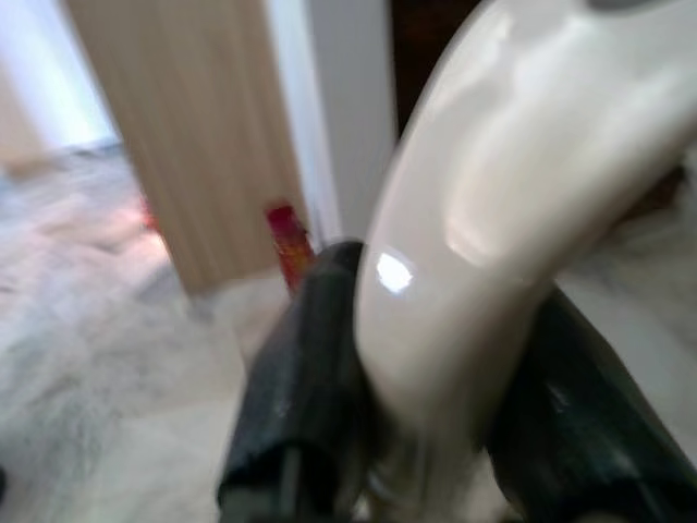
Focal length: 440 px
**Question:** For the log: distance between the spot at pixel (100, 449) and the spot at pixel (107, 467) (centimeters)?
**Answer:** around 6.1 cm

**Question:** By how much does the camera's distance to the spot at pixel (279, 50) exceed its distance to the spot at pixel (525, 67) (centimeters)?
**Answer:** around 100.9 cm

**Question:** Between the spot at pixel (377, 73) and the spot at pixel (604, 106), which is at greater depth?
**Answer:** the spot at pixel (377, 73)

